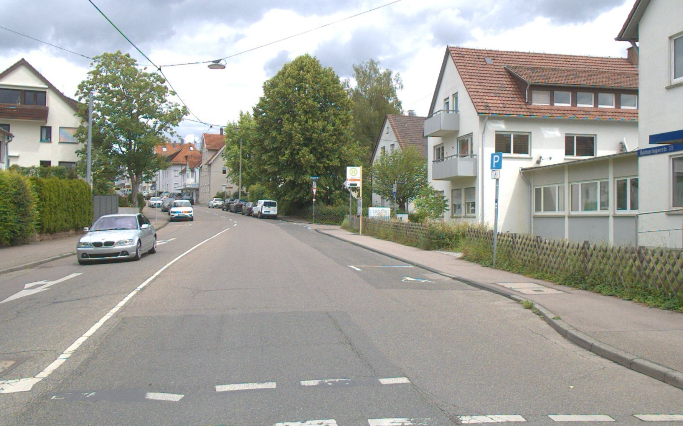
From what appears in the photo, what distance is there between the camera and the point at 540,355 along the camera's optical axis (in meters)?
6.66

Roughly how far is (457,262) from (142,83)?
1557 inches

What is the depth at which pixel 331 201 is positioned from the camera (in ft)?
208

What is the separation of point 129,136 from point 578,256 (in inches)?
1873

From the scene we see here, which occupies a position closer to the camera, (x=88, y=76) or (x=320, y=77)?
(x=88, y=76)

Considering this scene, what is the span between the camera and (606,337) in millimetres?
7204

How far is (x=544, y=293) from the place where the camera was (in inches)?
444

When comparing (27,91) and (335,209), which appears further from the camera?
(335,209)

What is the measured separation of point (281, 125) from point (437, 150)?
2485 centimetres

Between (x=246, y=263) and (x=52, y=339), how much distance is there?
8.94 metres

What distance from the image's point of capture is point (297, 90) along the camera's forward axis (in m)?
63.0

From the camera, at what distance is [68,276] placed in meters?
15.3

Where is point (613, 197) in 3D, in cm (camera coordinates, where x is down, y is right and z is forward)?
(-63, 1195, 2697)

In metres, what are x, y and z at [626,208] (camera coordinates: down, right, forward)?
(-0.18, 12.31, 26.54)

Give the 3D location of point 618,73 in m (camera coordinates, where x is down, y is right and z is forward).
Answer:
(-8.30, 17.28, 38.23)

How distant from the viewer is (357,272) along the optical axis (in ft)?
48.1

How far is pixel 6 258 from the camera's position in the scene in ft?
64.1

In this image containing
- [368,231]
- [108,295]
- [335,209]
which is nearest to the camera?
[108,295]

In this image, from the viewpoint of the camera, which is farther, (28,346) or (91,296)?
(91,296)

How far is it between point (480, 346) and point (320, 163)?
5445 cm

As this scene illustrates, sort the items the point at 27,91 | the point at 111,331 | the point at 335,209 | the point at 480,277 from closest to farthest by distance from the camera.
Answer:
the point at 111,331, the point at 480,277, the point at 27,91, the point at 335,209

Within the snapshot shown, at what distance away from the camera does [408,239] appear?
82.3ft

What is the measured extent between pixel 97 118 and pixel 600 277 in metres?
44.4
